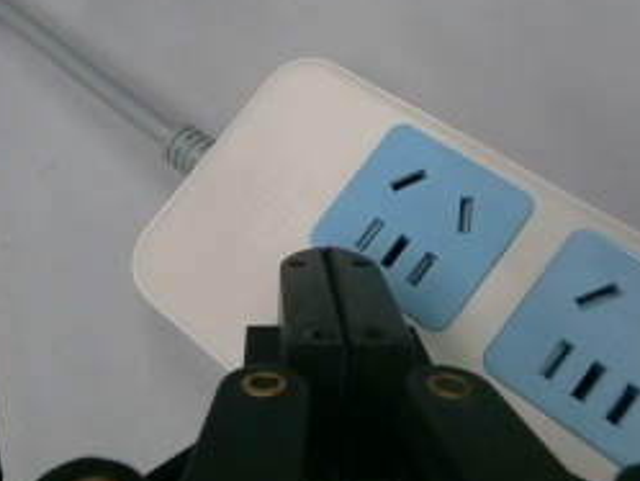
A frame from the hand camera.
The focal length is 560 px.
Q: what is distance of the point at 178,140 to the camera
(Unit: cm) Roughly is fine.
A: 14
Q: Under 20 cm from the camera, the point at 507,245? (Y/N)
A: Y
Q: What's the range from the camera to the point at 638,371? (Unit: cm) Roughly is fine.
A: 10
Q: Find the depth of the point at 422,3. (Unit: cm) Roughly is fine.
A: 17
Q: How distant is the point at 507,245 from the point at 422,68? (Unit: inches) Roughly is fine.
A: 3
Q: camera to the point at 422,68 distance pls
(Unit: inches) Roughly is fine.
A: 6
